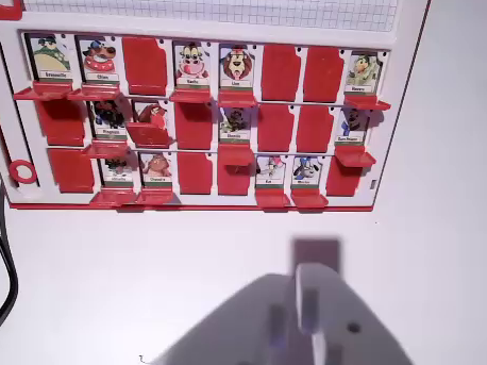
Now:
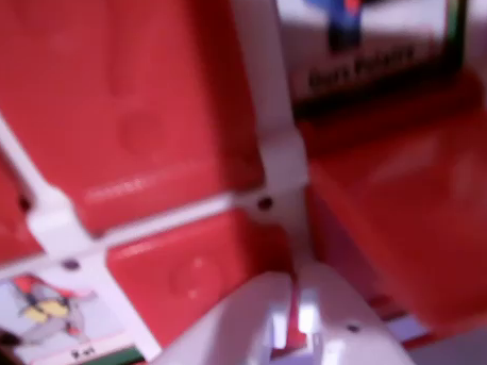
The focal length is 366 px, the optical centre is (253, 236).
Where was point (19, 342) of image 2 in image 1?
[260, 172]
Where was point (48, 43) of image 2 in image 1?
[309, 123]
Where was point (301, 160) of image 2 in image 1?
[333, 150]
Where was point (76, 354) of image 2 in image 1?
[267, 181]
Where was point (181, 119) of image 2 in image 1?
[319, 138]
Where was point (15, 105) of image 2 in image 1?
[300, 129]
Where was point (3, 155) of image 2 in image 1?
[292, 134]
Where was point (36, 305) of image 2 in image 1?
[269, 164]
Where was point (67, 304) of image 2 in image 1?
[274, 166]
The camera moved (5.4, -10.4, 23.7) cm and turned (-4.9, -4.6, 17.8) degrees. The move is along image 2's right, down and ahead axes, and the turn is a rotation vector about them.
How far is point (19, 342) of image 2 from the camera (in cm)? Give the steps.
Match in image 1: (260, 172)
Lens distortion: small
With the camera's turn undone = (260, 172) rotated by (4.9, 4.6, -17.8) degrees = (264, 136)
Shift in x = 264 − 19 = 245 px
Pixels from centre = 264 − 253 = 11 px
Depth = (focal length × move right − pixels from centre × move ahead) ÷ shift = (366 × 5.4 − 11 × 23.7) ÷ 245 = (1976.4 − 260.7) ÷ 245 = 1715.7 ÷ 245 = 7.0 cm
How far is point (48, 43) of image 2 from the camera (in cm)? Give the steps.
Match in image 1: (309, 123)
Lens distortion: small
With the camera's turn undone = (309, 123) rotated by (4.9, 4.6, -17.8) degrees = (297, 70)
Shift in x = 297 − 48 = 249 px
Pixels from centre = 297 − 253 = 44 px
Depth = (focal length × move right − pixels from centre × move ahead) ÷ shift = (366 × 5.4 − 44 × 23.7) ÷ 249 = (1976.4 − 1042.8) ÷ 249 = 933.6 ÷ 249 = 3.7 cm
